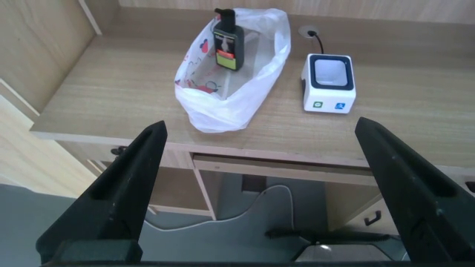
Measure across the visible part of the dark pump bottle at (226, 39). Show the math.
Real size ≈ 6.6 cm
Edge pixels: (214, 39), (243, 39)
Apparent size = 243 − 214 = 29 px
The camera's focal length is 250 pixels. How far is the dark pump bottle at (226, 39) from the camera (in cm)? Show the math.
Depth = focal length × real size ÷ apparent size = 250 × 6.6 ÷ 29 = 56.9 cm
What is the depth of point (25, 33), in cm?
51.0
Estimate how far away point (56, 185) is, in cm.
98.7
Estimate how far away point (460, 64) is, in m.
0.617
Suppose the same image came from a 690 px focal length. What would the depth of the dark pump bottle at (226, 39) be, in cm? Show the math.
Depth = focal length × real size ÷ apparent size = 690 × 6.6 ÷ 29 = 157.0 cm
